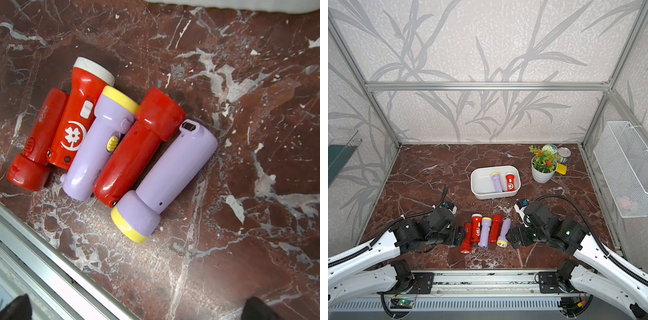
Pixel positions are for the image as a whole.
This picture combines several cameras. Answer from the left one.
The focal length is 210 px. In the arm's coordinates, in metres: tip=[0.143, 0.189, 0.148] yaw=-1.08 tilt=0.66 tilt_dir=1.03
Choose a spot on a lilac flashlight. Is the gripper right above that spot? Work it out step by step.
Lilac flashlight: at (173, 166)
Where the gripper would land: (185, 247)
Error right in the image ≈ -0.005 m
Error up in the image ≈ 0.076 m
Image right, in the arm's axes = (cos(yaw), sin(yaw)) = (cos(-1.08), sin(-1.08)) = (0.471, -0.882)
Image up, in the arm's axes = (-sin(yaw), cos(yaw)) = (0.882, 0.471)
Move = error right · image right + error up · image up = -0.005 · (0.471, -0.882) + 0.076 · (0.882, 0.471) = (0.065, 0.040) m
Target = tip + move = (0.143, 0.189) + (0.065, 0.040) = (0.208, 0.229) m
Distance to move = √(0.065² + 0.040²) = 0.076 m
Lined up (within 0.02 m)? 0.076 ≥ 0.02, so no
